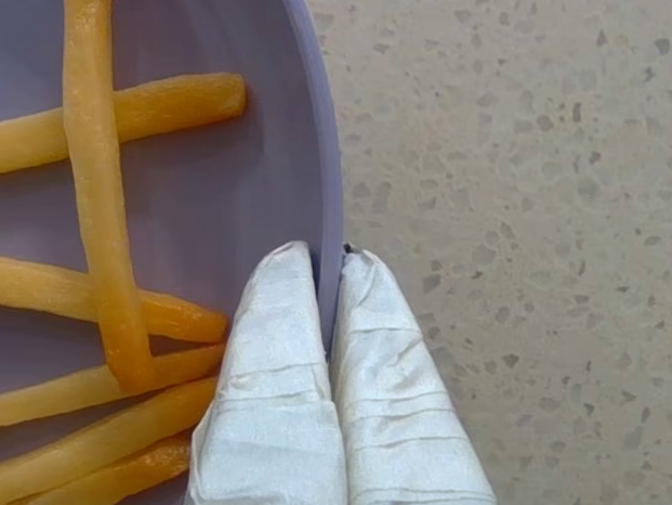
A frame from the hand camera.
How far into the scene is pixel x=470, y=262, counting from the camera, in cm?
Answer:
16.1 centimetres
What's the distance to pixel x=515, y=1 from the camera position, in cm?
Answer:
16.5 centimetres
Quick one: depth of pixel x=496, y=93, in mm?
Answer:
163 millimetres
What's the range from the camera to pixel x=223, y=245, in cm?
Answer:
15.4 centimetres
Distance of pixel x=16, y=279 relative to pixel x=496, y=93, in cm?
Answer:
11.5 centimetres
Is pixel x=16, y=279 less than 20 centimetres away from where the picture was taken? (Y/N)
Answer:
Y
